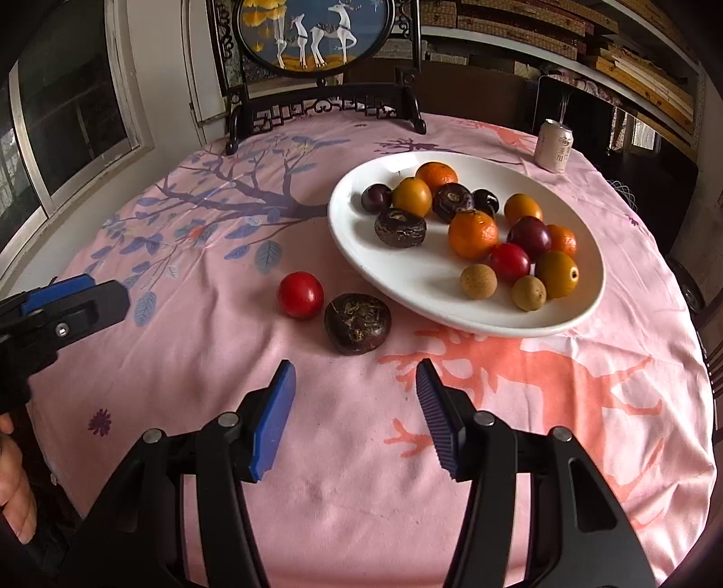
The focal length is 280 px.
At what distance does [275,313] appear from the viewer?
0.637 feet

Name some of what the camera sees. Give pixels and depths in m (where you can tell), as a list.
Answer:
- dark wrinkled fruit (358, 323): 0.162 m
- drink can (554, 146): 0.334 m
- red fruit (300, 294): 0.177 m
- white plate (362, 253)
- black stand (315, 95): 0.448 m

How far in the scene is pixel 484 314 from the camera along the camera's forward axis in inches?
6.98

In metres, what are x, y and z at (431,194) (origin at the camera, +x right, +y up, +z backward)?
(0.073, 0.099, -0.254)

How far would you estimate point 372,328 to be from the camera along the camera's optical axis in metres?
0.162

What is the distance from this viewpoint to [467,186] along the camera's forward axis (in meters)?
0.287

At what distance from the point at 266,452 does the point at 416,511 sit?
0.091m

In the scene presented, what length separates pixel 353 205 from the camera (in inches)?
9.76

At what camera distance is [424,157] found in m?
0.294

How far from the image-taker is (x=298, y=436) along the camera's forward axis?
13.8cm

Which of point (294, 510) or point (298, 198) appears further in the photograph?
point (298, 198)

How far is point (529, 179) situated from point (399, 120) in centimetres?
36.6

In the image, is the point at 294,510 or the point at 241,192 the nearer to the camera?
the point at 294,510

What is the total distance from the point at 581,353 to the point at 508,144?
0.469m

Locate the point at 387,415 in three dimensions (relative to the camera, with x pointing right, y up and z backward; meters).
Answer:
(0.017, -0.068, -0.146)

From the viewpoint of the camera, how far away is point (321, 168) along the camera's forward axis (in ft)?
1.129

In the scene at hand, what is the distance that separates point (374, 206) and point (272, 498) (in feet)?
0.766

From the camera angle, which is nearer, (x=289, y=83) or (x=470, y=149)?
(x=470, y=149)
